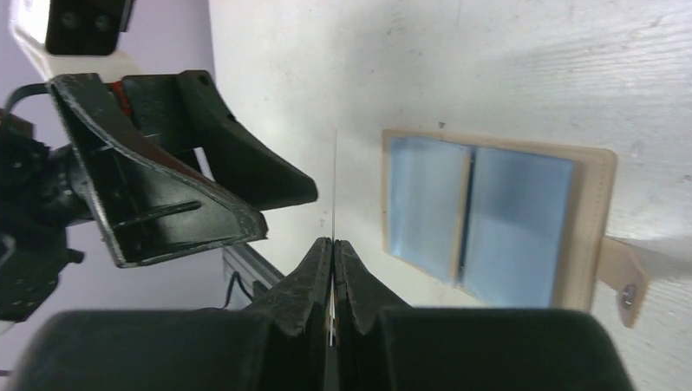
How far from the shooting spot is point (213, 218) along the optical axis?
7.19 inches

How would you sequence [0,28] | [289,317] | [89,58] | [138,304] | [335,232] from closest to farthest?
[289,317] → [89,58] → [335,232] → [0,28] → [138,304]

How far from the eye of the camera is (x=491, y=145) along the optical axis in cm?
22.5

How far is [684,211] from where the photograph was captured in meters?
0.154

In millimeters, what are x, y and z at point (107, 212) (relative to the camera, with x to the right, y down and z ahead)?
(-120, 9, 185)

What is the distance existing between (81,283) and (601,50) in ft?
2.590

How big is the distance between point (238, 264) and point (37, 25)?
1.820 feet

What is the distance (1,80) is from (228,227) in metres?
0.612

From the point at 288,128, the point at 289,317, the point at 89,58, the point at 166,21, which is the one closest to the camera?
the point at 289,317

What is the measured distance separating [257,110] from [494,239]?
399 millimetres

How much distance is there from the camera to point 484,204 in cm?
22.9

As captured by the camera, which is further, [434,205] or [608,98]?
[434,205]

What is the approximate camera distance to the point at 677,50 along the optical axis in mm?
149

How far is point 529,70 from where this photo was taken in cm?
19.9

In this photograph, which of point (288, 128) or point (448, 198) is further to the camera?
point (288, 128)

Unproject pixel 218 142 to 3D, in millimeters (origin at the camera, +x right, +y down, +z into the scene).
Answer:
(-81, -34, 239)

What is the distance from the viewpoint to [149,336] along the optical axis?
3.1cm

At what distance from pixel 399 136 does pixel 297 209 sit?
21.2cm

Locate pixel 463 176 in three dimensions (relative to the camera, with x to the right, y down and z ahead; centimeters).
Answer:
(7.5, -1.2, 24.2)

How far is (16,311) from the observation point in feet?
0.885

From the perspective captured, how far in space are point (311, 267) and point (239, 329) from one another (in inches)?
2.95

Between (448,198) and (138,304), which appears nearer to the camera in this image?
(448,198)

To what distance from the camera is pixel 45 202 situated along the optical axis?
23.4 cm
